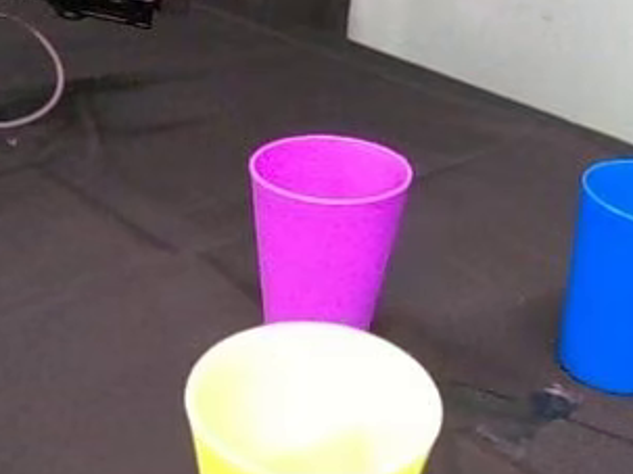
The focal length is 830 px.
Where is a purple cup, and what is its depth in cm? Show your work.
Location: (335, 253)
Endpoints: (255, 226), (395, 235)
Size in the image = sqrt((395 - 255)^2 + (235 - 226)^2) = 140 px
Real size ≈ 5.4 cm
Distance = focal length * real size / size in the image = 830 * 5.4 / 140 = 32.0 cm
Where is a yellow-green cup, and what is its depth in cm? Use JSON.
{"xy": [316, 420], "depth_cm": 23.8}
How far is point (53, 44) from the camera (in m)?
0.709
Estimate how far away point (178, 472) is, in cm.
29.7
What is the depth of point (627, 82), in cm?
82.5
